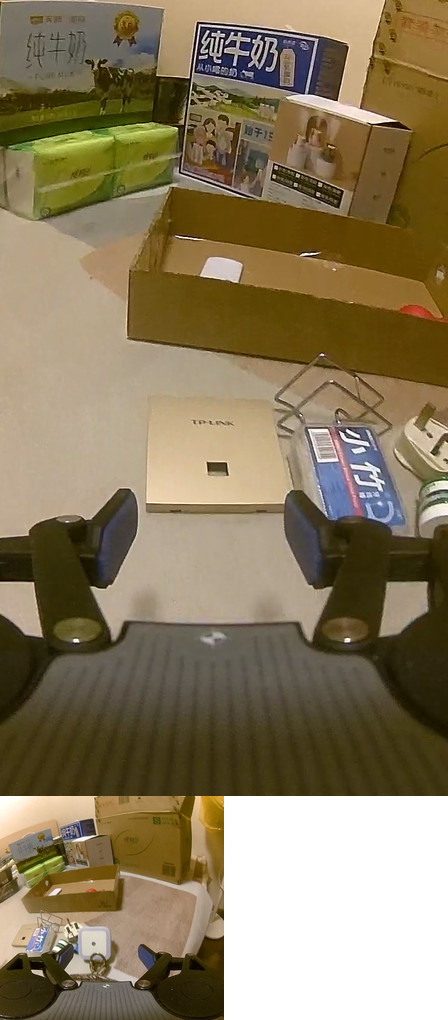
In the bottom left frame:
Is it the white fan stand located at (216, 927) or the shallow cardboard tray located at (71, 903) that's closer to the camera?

the shallow cardboard tray

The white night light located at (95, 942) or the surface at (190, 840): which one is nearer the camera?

the white night light located at (95, 942)

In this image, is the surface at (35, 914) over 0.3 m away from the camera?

yes

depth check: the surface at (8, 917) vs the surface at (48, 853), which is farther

the surface at (48, 853)

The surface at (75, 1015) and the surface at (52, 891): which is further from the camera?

the surface at (52, 891)

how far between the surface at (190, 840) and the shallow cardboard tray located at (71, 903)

around 0.563 m

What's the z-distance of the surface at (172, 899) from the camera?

around 0.377 m

